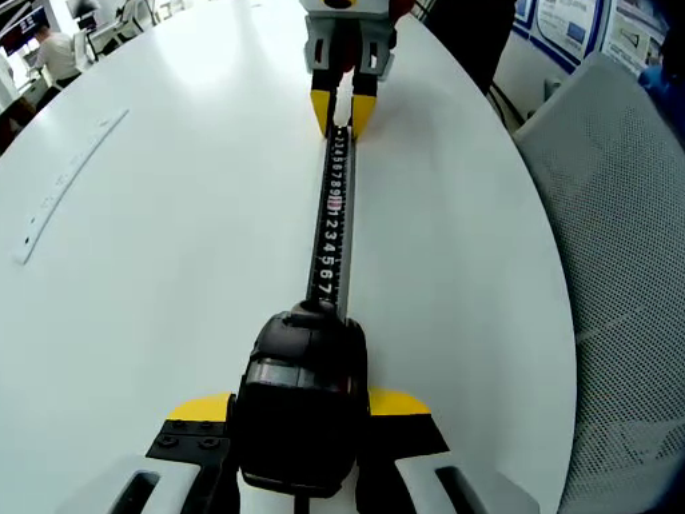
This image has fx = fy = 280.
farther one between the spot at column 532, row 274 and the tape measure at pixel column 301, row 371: The spot at column 532, row 274
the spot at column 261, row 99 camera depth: 0.311 m
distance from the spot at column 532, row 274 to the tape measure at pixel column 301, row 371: 0.213 m
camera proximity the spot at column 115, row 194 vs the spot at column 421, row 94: The spot at column 115, row 194
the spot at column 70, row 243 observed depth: 0.194 m
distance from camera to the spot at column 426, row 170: 0.252 m
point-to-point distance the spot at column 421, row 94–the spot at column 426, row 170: 0.166 m
